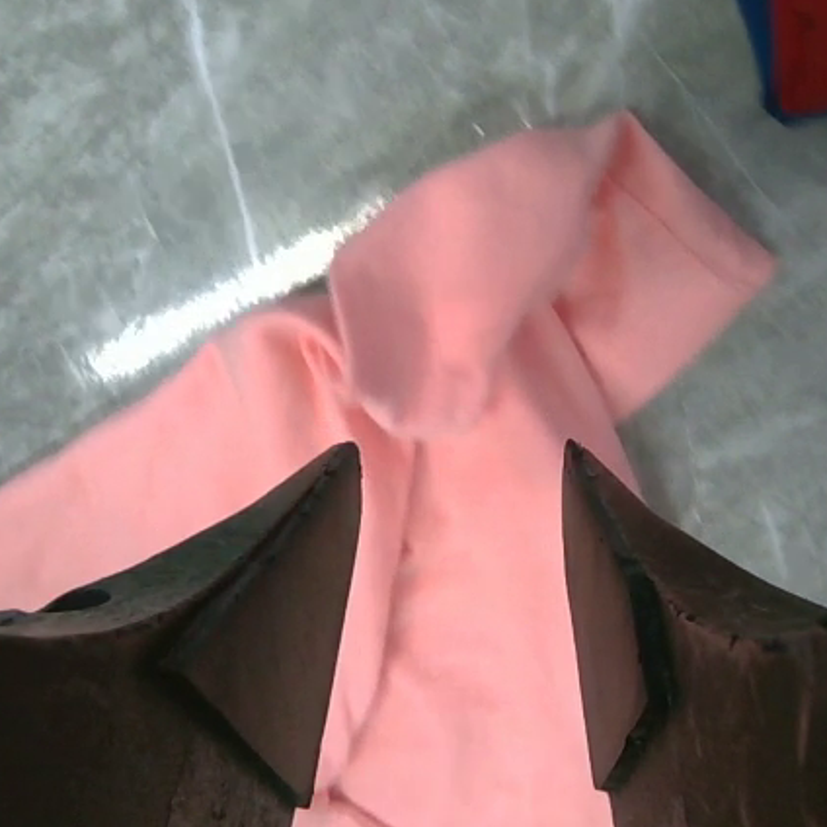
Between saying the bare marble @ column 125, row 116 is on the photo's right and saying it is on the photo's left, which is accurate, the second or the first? the second
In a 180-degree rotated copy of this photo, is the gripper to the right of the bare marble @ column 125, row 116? no
